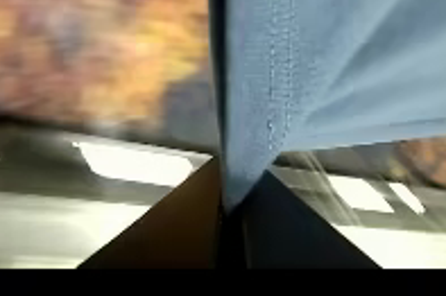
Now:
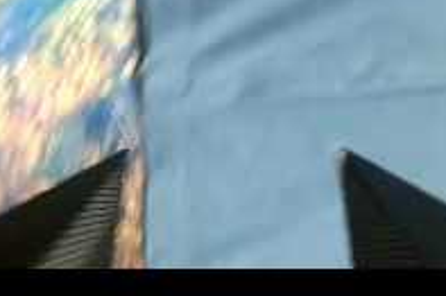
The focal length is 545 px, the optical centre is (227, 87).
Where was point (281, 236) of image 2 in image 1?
[330, 27]
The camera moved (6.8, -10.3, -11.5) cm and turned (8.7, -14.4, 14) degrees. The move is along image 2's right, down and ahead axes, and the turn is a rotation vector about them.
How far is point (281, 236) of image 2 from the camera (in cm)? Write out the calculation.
Match in image 1: (330, 27)
Lens distortion: small
With the camera's turn undone = (330, 27) rotated by (-8.7, 14.4, -14) degrees = (470, 66)
Disparity in x = 470 - 281 = 189 px
Pixels from centre = 470 - 227 = 243 px
Depth = (focal length * move right - pixels from centre * move ahead) / disparity = (545 * 6.8 - 243 * (-11.5)) / 189 = (3706 - (-2794.5)) / 189 = 6500.5 / 189 = 34.4 cm
